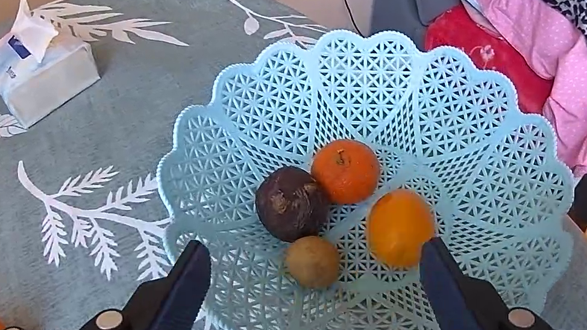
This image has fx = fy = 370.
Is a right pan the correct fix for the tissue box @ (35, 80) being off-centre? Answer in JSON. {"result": "no"}
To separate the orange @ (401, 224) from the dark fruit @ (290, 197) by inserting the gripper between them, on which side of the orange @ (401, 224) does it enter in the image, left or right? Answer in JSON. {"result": "left"}
